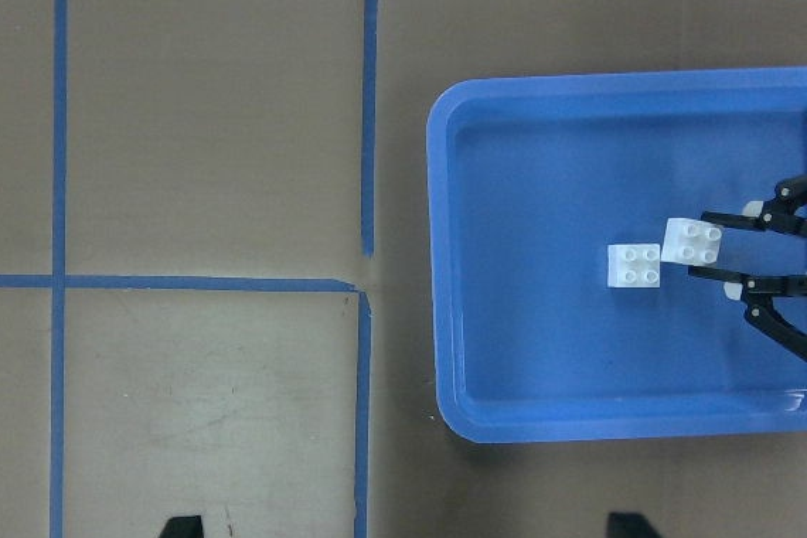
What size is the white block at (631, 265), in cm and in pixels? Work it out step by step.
Real span ≈ 3.6 cm
Edge pixels: (609, 265), (659, 265)
Span in pixels = 659 - 609 = 50 px
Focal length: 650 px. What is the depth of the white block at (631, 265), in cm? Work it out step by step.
Distance = focal length · real span / span in pixels = 650 · 3.6 / 50 = 46.8 cm
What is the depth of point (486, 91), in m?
0.47
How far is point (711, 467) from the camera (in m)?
0.51
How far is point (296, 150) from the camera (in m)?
0.51
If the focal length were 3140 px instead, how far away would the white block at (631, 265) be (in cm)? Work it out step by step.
Distance = focal length · real span / span in pixels = 3140 · 3.6 / 50 = 226.1 cm
